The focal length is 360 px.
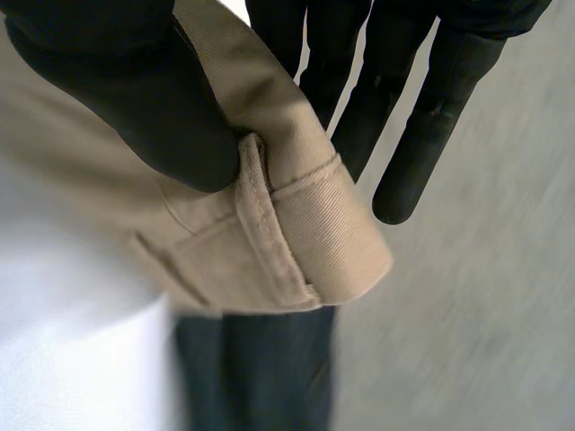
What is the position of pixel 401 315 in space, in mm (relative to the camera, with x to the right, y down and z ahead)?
(203, 180, 615)

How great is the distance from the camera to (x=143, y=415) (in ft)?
0.815

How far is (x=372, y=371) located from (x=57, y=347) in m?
0.580

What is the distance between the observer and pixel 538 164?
0.507m

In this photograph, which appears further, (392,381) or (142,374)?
(392,381)

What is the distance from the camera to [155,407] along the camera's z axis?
0.855 ft

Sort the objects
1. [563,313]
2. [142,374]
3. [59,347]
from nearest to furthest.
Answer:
[59,347] < [142,374] < [563,313]

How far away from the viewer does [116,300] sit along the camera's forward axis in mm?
240

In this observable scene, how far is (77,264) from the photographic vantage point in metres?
0.217

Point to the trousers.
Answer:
(296, 225)

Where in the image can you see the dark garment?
(252, 368)

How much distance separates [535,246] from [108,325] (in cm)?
57.4

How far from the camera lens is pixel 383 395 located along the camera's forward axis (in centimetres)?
65.2

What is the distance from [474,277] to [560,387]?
0.681ft

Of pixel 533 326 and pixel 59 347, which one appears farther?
pixel 533 326

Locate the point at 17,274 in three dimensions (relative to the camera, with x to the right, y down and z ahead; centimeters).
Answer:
(-14.1, 3.3, 18.5)

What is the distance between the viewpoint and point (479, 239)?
0.551 meters

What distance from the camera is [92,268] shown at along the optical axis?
227 mm

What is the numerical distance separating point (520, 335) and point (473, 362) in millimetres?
87
